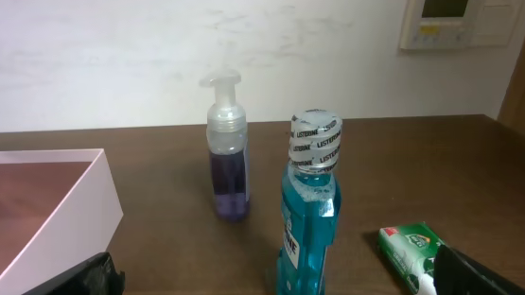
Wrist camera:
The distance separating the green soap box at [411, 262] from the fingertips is 23 cm.
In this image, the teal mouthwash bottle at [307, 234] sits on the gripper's right.
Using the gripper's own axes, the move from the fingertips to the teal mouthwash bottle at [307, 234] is 3 cm right, 6 cm down and 9 cm forward.
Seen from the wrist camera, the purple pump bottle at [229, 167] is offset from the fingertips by 4 cm left.
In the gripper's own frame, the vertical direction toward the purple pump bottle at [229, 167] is down.
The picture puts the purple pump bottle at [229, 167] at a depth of 34 cm.
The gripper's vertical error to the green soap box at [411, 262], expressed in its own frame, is 13 cm down.
